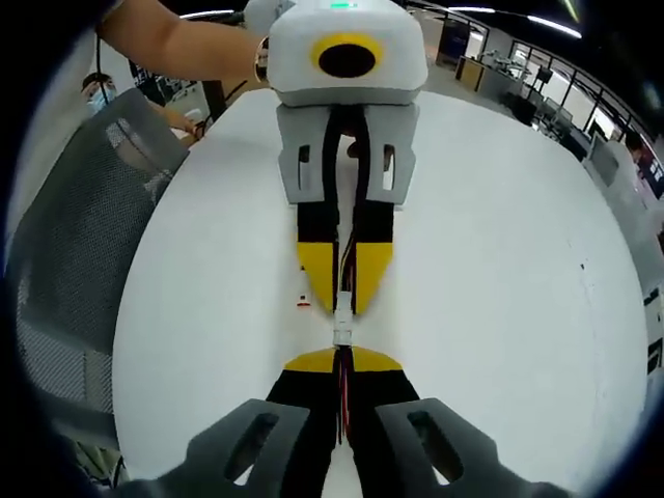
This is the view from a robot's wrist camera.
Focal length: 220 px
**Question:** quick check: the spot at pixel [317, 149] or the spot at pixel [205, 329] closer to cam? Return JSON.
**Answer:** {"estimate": "spot at pixel [317, 149]"}

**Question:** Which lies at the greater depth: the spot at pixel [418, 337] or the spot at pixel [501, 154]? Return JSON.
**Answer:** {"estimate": "spot at pixel [501, 154]"}

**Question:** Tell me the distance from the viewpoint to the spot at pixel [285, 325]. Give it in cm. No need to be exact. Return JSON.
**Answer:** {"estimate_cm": 14}

